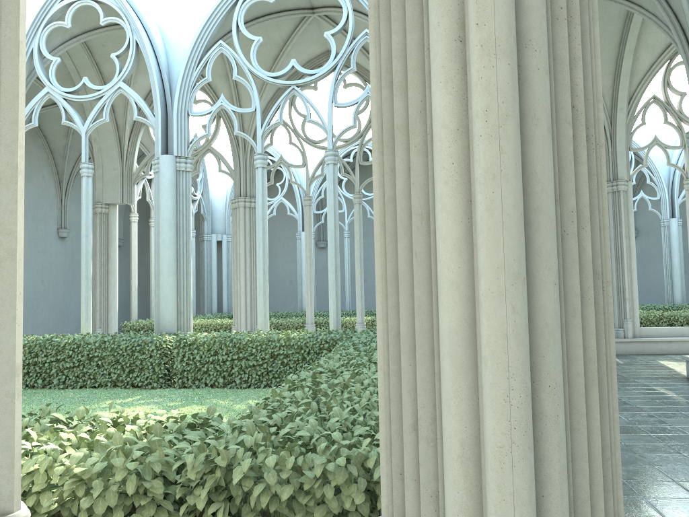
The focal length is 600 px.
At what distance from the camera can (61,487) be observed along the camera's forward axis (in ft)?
8.26

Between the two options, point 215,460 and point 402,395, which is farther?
point 215,460

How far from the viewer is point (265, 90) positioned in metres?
14.7

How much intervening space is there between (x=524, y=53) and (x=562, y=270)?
607mm

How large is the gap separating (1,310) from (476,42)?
5.63 feet

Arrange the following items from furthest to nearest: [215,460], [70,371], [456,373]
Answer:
[70,371]
[215,460]
[456,373]

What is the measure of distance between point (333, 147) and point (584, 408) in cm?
919

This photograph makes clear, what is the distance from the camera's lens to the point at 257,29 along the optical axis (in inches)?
539

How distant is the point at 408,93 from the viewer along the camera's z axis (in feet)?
5.92

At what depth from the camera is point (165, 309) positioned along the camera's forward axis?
1042 cm

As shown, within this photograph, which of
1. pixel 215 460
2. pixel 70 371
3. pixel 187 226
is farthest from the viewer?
pixel 187 226

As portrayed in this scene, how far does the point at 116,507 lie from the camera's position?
7.48 ft

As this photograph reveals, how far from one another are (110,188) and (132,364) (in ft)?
24.7

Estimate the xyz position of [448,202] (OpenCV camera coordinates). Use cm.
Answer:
(29, -15, 165)

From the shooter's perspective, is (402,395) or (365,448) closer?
(402,395)

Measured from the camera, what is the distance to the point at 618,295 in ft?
46.2

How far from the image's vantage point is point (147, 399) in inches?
336

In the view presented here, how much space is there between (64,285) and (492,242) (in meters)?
22.1

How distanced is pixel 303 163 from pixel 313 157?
33.3ft

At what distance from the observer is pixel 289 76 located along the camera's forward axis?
1542cm

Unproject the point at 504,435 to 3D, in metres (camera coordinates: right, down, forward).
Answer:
(0.40, 0.44, 1.50)

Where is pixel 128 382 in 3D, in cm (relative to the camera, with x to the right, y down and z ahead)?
(-354, 202, 978)

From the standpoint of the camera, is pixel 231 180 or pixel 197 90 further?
pixel 231 180
